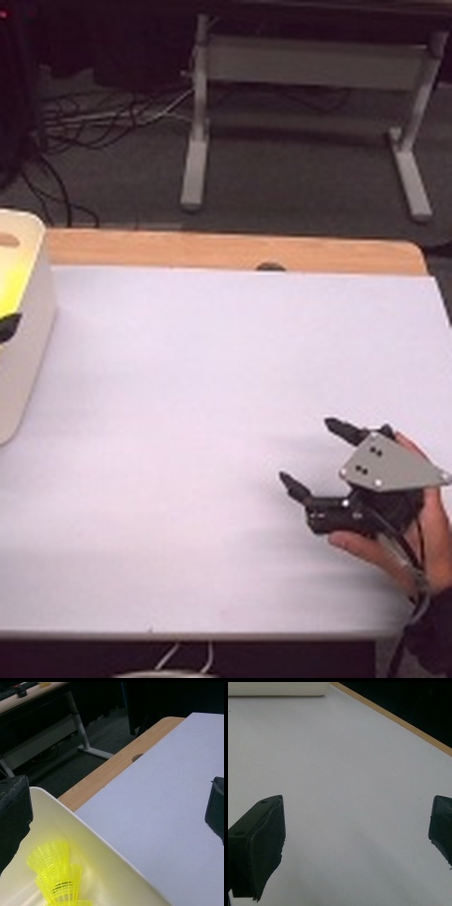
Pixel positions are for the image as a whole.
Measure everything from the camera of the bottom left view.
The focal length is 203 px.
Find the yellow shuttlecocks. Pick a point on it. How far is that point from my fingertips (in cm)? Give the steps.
Where the fingertips would meet: pixel (122, 797), depth ≈ 11.2 cm
Yellow shuttlecocks: pixel (59, 878), depth ≈ 26.9 cm
Forward = object depth − fingertip depth = 26.9 − 11.2 = 15.7 cm
Right of the fingertips ≈ -7.0 cm
Down from the fingertips ≈ 11.0 cm
Distance = √(forward² + right² + down²) = √(15.7² + (-7.0)² + 11.0²) = 20.4 cm
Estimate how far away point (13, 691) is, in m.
1.315
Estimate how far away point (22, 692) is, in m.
1.182
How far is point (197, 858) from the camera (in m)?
0.286
